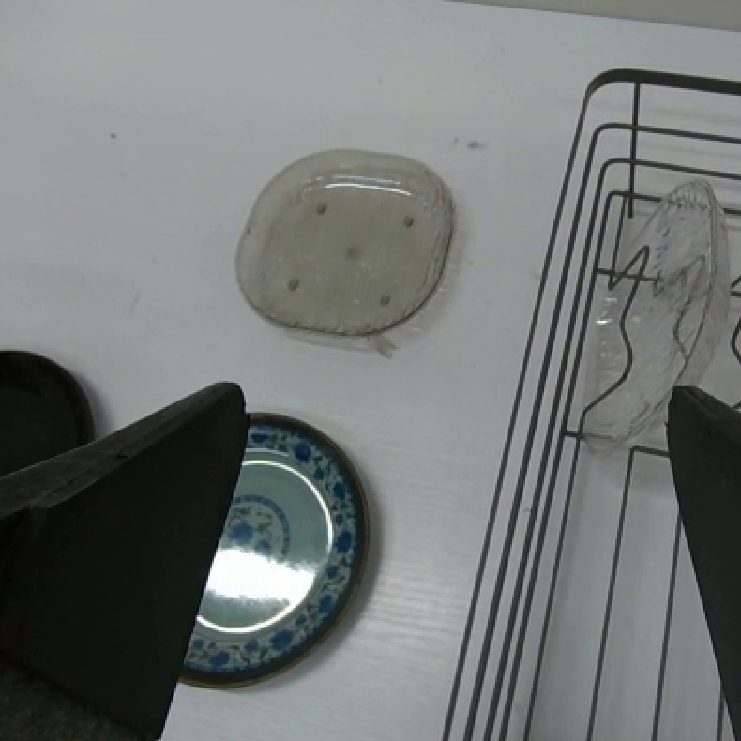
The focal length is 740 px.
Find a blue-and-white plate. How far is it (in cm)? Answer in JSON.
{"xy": [287, 565], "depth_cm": 42.0}
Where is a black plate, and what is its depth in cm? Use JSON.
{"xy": [0, 411], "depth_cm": 46.9}
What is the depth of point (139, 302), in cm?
50.7
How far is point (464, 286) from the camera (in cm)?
49.5
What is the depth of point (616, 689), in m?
0.381
